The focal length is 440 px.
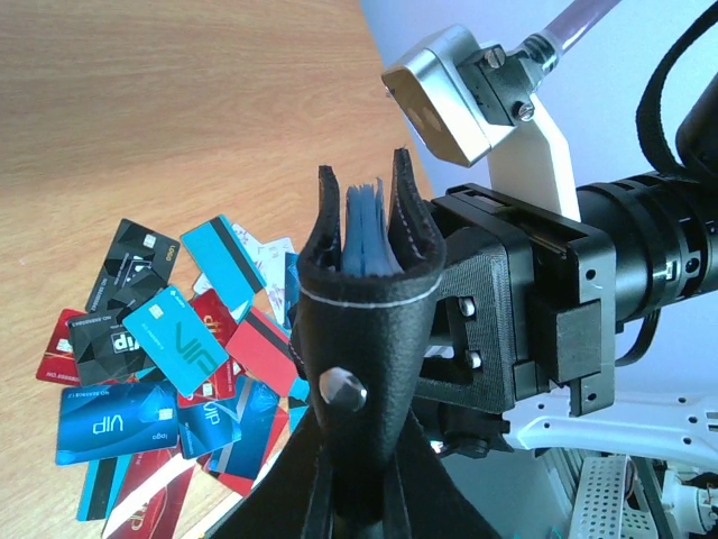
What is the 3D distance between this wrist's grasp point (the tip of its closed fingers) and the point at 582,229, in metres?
0.092

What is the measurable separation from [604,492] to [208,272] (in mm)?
833

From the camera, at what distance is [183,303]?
0.391m

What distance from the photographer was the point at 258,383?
1.409 ft

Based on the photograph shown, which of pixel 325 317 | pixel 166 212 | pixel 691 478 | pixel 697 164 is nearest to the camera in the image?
pixel 325 317

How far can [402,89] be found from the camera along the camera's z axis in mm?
152

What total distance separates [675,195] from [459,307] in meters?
0.098

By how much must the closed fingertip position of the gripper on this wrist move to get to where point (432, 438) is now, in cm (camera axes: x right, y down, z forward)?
(8.9, 16.7, 41.5)

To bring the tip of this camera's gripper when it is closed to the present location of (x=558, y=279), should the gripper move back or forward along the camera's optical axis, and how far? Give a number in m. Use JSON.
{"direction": "forward", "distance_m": 0.040}

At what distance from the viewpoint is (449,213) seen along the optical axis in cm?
17.7

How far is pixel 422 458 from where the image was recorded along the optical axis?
67 mm

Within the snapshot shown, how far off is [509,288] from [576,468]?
35.93 inches

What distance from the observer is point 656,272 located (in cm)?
15.7

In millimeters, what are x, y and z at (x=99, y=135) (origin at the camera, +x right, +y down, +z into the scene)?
(-219, -112, 373)

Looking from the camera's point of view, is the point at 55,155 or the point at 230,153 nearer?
the point at 55,155

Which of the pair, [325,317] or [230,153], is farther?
[230,153]

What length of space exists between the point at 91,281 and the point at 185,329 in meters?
0.085

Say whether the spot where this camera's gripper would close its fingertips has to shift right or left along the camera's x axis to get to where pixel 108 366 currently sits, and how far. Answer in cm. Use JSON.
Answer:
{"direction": "left", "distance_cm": 19.4}

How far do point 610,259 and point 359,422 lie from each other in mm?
98

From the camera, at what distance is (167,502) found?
0.353 m

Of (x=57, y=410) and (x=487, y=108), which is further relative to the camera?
(x=57, y=410)

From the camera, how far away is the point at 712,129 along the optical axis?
0.480ft

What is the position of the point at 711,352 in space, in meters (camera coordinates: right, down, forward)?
(0.499, 0.120, 0.609)

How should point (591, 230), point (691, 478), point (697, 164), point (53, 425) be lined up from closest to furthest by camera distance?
point (591, 230) < point (697, 164) < point (53, 425) < point (691, 478)

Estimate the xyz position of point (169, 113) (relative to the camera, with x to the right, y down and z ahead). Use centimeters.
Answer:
(-17.9, -14.7, 42.2)

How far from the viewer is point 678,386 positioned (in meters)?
0.654

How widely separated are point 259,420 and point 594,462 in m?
0.767
